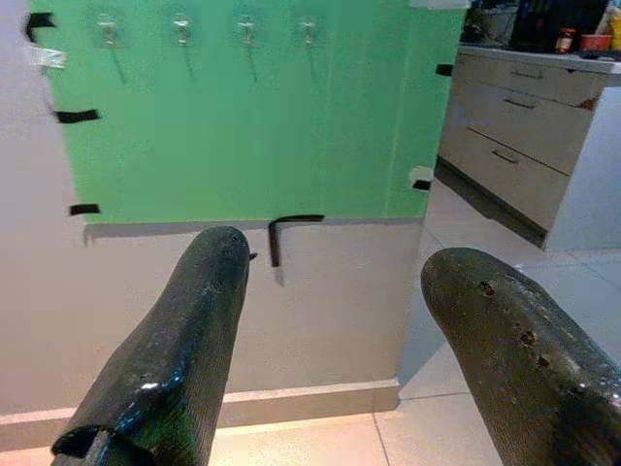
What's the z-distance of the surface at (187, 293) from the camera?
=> 0.070 meters
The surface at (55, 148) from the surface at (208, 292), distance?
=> 0.656 meters
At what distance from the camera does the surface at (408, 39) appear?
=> 0.581 meters
